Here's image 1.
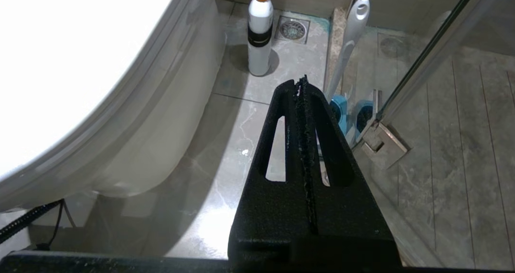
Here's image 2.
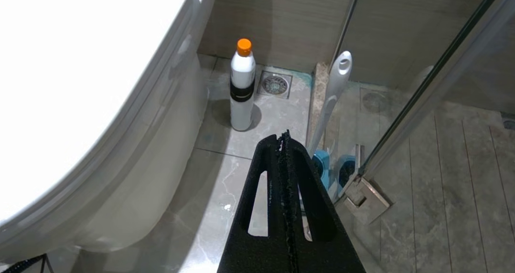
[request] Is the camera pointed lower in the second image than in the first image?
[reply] No.
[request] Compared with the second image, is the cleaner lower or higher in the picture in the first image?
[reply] Higher.
